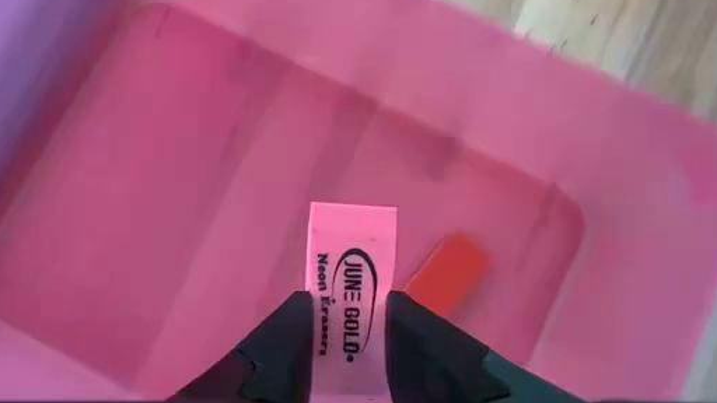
What lateral offset separates the red eraser located at (450,272) from the gripper's fingertips?
Answer:
Right: 47mm
Side offset from my fingertips to the pink eraser located at (353,283)?
Answer:
Left: 1mm
How far is the pink eraser located at (353,283) from the tool's pointing line, up or down, in the wrist camera image?
Answer:
Up: 11mm
